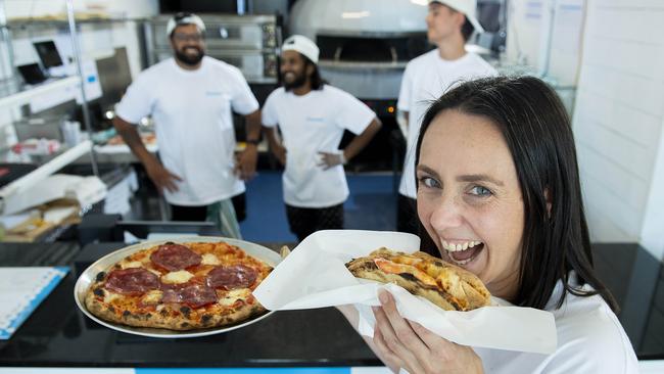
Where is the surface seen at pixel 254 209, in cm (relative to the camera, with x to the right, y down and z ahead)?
(-76, 23, 486)

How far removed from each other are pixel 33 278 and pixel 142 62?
4268 mm

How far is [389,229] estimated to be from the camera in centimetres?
442

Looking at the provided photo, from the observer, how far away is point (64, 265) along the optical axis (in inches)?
69.5

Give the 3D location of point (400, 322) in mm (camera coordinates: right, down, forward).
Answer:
(124, 244, 890)

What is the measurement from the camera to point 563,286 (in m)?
1.04

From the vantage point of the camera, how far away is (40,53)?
334 cm

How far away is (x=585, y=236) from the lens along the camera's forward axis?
3.51 ft

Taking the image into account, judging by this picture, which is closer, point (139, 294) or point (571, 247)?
point (571, 247)

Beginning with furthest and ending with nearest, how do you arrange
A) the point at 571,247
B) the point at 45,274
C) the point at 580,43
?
the point at 580,43 → the point at 45,274 → the point at 571,247

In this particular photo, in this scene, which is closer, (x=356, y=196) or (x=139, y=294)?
(x=139, y=294)

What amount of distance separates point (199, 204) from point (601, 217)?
7.33ft

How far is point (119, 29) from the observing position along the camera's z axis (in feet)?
16.1

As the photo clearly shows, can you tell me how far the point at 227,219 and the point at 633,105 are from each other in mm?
1863

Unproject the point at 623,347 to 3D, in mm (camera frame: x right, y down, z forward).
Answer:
(510, 281, 863)

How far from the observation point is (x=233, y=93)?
306cm

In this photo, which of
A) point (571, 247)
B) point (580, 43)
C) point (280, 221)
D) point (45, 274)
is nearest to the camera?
point (571, 247)

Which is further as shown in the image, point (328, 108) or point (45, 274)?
point (328, 108)

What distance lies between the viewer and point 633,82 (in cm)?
220

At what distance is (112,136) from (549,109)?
3.92m

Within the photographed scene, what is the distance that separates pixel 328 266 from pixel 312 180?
201 cm

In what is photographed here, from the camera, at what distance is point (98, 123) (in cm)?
426

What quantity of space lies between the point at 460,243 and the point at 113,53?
455 centimetres
